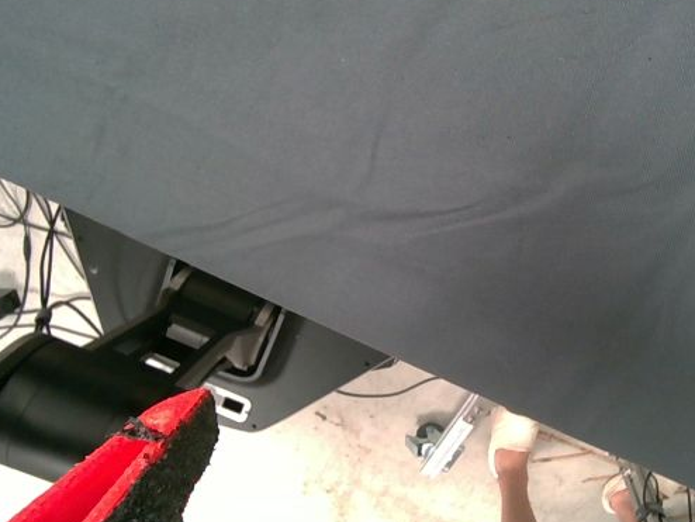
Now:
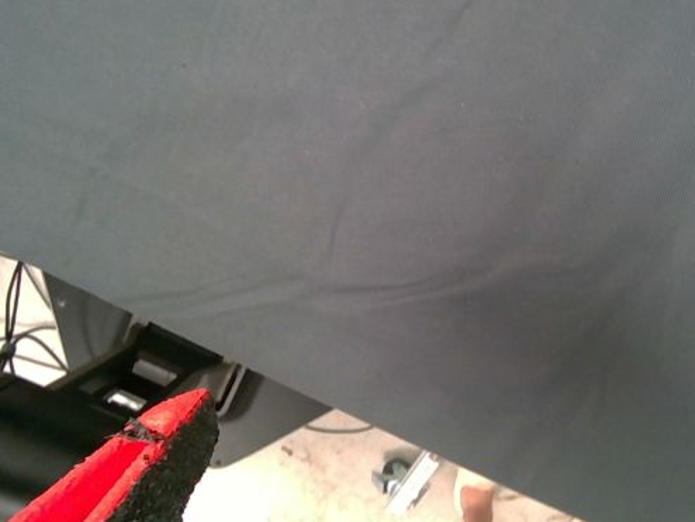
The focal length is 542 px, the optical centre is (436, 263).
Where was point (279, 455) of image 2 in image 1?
[313, 419]
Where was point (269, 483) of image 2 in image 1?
[304, 447]
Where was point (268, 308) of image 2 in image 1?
[304, 240]
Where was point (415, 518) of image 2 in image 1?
[450, 481]
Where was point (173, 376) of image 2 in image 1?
[206, 339]
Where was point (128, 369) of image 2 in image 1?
[162, 332]
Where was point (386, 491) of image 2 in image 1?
[420, 454]
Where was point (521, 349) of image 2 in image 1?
[582, 279]
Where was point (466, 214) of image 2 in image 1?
[522, 125]
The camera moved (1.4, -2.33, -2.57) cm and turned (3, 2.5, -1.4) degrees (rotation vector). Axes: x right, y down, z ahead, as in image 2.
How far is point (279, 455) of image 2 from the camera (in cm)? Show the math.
Match in image 1: (313, 419)
Lens distortion: small
Without the rotation = (313, 419) rotated by (-3, -2.5, 1.4) degrees = (281, 449)
Disparity in y = 449 - 455 = -6 px, too small to triangulate
Depth ≈ 132.0 cm
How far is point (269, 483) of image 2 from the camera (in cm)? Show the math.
Match in image 1: (304, 447)
Lens distortion: small
Without the rotation = (304, 447) rotated by (-3, -2.5, 1.4) degrees = (271, 478)
Disparity in y = 478 - 483 = -5 px, too small to triangulate
Depth ≈ 133.5 cm
